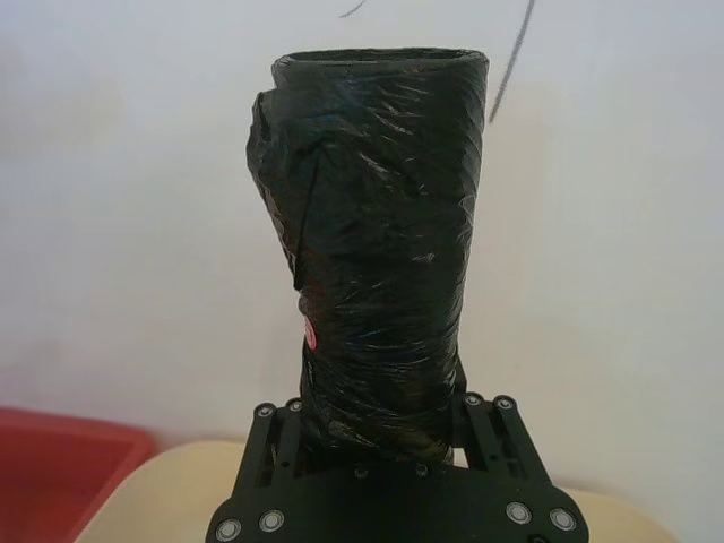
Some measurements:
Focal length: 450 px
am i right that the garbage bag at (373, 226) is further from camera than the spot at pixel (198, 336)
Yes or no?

No.

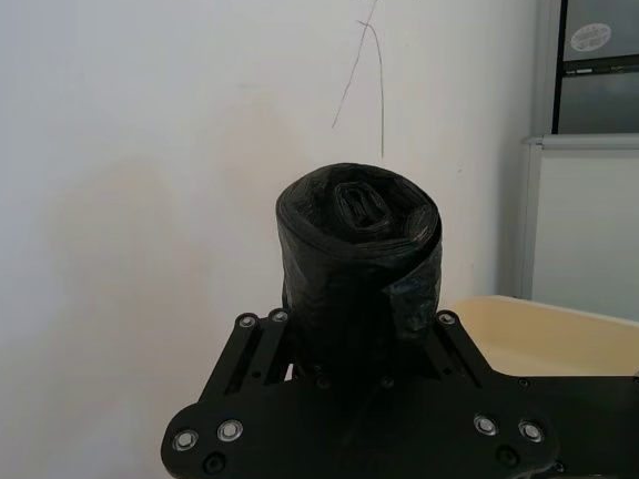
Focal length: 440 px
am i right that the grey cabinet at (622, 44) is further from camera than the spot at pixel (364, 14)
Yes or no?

Yes.

